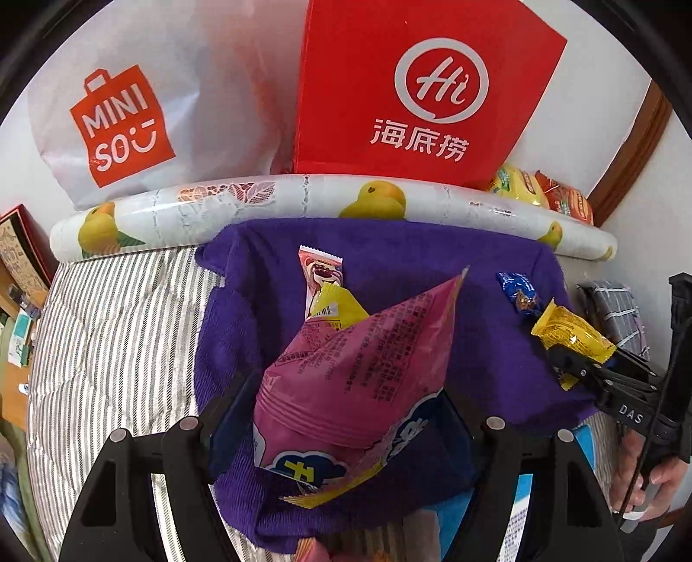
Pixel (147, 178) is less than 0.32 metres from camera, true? yes
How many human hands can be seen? There is one human hand in view.
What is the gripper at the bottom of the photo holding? A pink snack bag
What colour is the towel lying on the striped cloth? Purple
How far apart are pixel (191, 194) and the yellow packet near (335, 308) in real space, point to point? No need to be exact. 0.15 metres
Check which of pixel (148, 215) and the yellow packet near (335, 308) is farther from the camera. pixel (148, 215)
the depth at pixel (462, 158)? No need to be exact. 0.22 metres
